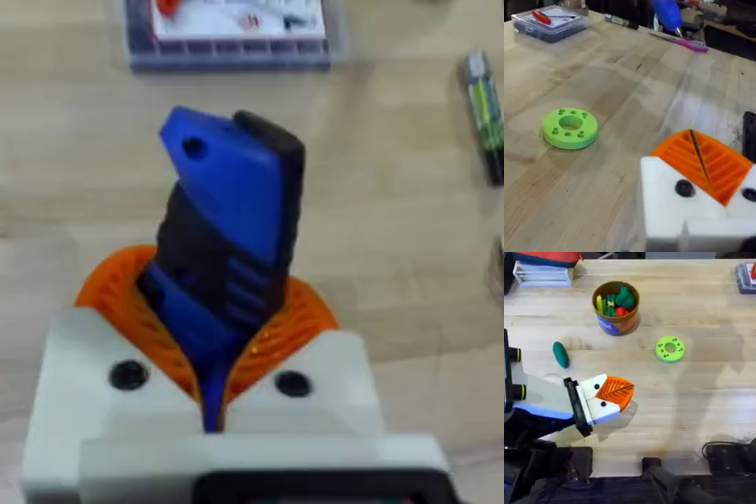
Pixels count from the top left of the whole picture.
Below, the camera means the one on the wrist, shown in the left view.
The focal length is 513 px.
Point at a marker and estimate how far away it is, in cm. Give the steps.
Pixel: (488, 118)
Endpoints: (470, 53), (503, 185)
Span in pixels = sqrt((503 - 470)^2 + (185 - 53)^2) = 136 px
Physical span ≈ 13.4 cm
Depth = focal length * physical span / span in pixels = 513 * 13.4 / 136 = 50.5 cm
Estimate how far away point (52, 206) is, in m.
0.413
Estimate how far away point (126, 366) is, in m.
0.120
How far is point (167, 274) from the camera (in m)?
0.153
